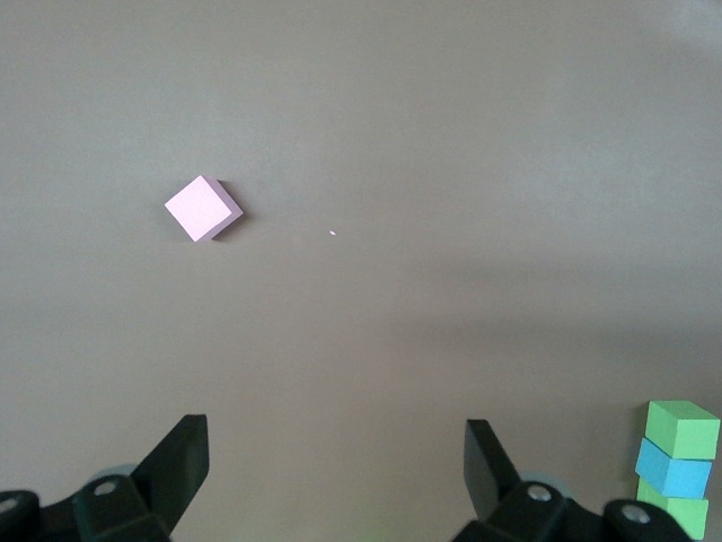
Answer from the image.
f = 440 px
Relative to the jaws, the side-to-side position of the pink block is 0.19 m to the left.
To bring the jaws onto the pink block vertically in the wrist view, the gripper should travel 0.11 m up.
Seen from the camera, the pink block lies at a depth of 0.53 m.
